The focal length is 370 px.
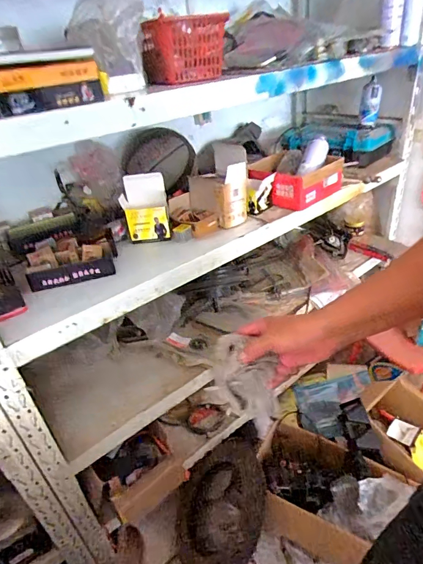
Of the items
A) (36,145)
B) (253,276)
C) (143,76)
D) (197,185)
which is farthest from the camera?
(253,276)

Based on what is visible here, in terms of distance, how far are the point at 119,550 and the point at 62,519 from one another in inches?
9.82

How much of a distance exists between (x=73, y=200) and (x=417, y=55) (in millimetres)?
1194

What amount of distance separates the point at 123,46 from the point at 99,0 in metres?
0.09

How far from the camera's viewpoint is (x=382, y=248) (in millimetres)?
1523

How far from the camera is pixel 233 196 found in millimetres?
1003

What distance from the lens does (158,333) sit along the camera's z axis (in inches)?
46.28

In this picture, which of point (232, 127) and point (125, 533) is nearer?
point (125, 533)

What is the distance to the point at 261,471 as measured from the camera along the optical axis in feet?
3.83

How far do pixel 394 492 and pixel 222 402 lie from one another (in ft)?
1.90

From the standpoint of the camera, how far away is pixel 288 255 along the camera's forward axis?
1502mm

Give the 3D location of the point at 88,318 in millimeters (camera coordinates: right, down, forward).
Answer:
(-252, 75, 759)

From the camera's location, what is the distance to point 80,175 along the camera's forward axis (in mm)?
1146

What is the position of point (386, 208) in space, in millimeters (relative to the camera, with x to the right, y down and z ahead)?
(717, -302, 1510)

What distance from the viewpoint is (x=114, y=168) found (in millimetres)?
1159

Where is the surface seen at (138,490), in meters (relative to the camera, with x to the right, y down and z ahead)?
(-0.190, 0.543, 0.962)

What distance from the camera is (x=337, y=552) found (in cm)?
103.2

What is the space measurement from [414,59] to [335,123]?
313mm

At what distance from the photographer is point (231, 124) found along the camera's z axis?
5.068ft

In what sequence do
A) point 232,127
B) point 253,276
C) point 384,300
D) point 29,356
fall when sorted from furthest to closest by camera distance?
point 232,127 → point 253,276 → point 29,356 → point 384,300

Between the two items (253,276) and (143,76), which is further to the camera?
(253,276)

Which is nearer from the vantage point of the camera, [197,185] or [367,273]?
[197,185]

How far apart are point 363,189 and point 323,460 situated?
917 mm
